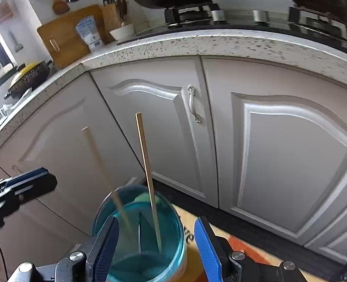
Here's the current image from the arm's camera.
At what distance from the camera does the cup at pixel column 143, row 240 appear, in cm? 21.8
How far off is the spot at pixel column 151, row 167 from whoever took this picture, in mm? 904
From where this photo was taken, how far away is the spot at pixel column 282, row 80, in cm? 27.2
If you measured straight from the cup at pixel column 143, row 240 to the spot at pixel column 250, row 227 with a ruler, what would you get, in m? 0.642
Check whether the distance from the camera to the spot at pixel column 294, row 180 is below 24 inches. yes
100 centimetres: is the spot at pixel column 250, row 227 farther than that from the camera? no
